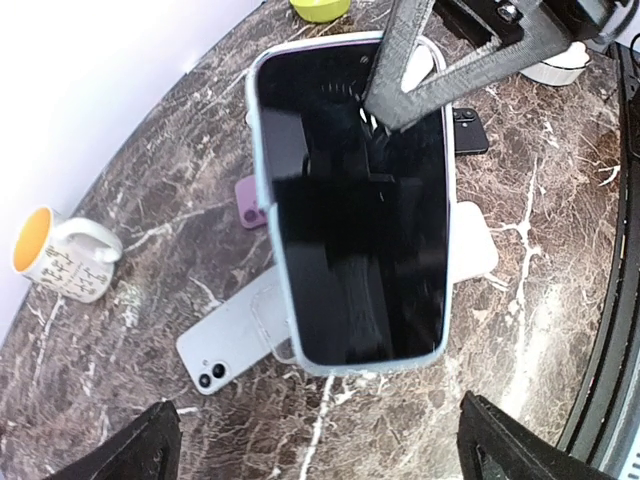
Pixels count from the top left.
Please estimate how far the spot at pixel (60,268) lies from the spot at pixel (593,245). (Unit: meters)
approximately 0.58 m
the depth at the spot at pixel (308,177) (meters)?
approximately 0.13 m
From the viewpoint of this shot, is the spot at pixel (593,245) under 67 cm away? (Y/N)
Y
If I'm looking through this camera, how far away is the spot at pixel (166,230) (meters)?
approximately 0.41 m
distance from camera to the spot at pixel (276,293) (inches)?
approximately 13 in
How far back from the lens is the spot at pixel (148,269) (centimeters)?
approximately 39 cm
